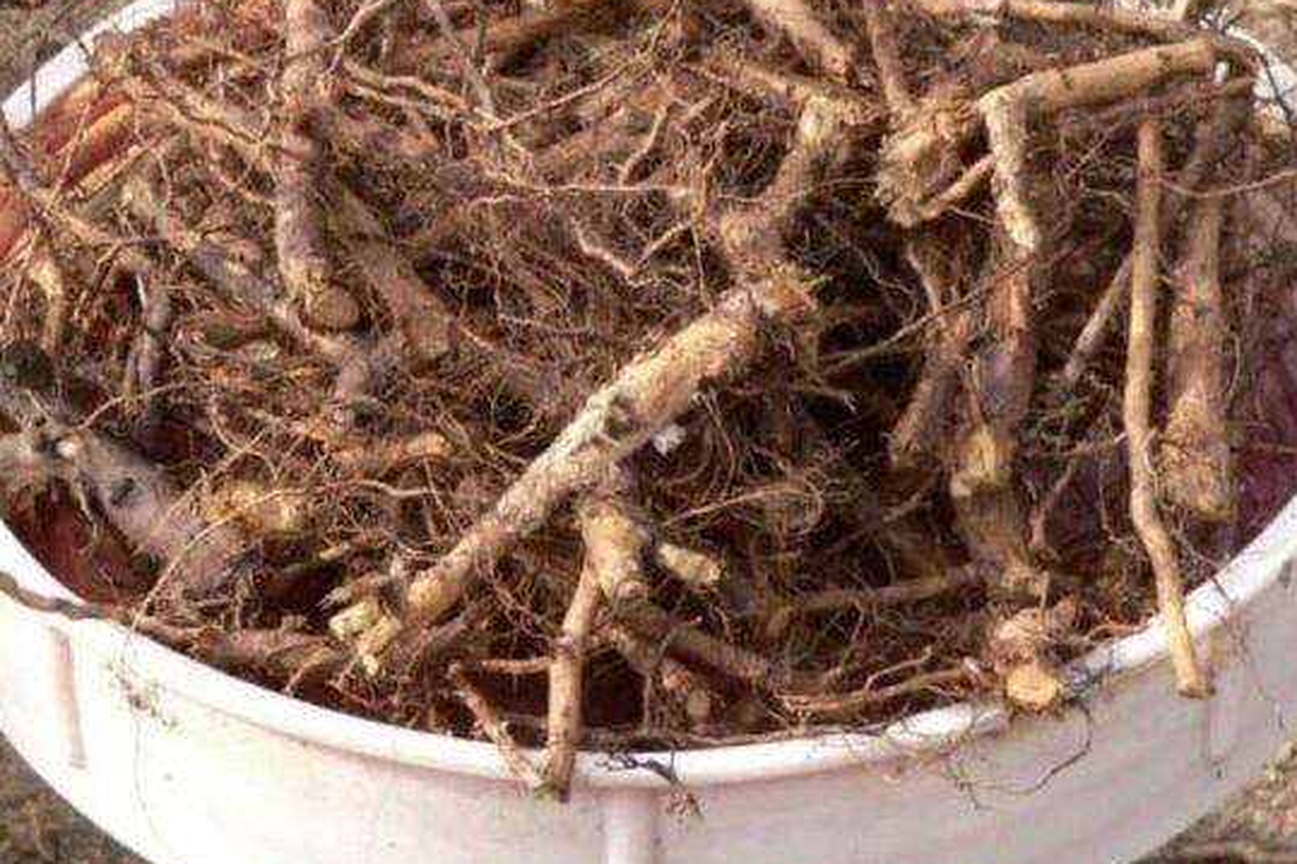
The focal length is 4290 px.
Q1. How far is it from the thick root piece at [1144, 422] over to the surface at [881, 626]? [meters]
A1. 0.10

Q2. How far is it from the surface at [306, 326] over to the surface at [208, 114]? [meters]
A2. 0.09

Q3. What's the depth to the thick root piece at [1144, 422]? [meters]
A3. 1.30

